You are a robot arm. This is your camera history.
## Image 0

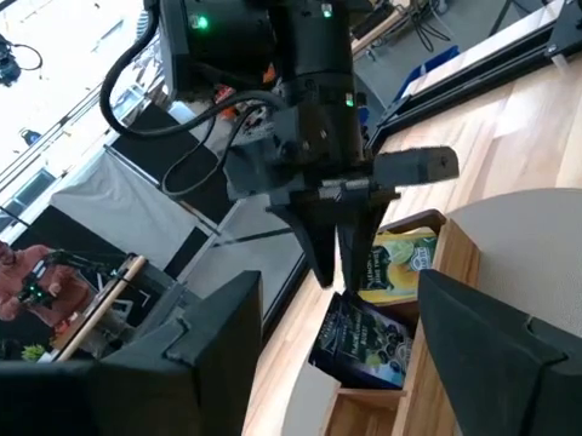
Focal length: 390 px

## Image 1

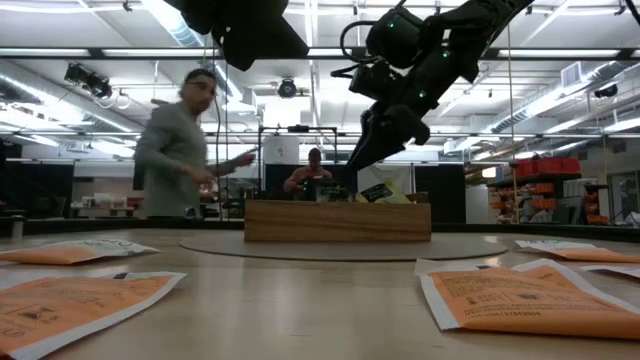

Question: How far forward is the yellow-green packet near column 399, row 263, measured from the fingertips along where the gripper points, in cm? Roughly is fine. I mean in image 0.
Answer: 22

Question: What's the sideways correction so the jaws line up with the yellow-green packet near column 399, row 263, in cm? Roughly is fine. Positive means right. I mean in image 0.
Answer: 7

